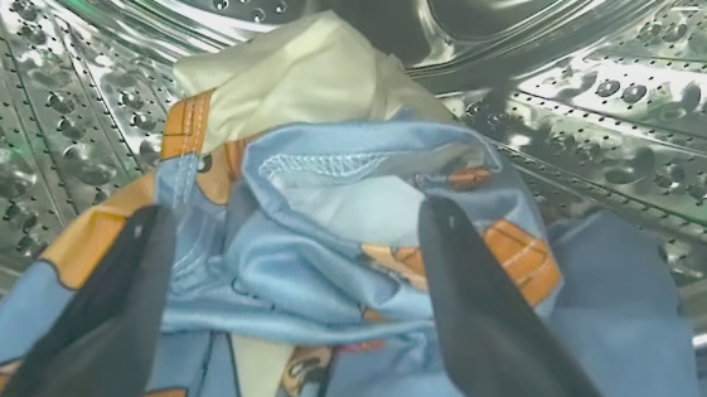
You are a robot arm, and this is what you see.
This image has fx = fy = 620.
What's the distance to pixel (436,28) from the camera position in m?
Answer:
0.355 meters.
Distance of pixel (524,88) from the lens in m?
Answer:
0.350 meters.
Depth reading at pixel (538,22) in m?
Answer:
0.339 meters.
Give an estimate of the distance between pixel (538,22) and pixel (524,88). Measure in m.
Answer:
0.038 meters.
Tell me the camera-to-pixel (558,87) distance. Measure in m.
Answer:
0.337 meters.
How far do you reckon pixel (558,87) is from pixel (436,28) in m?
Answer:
0.075 meters.
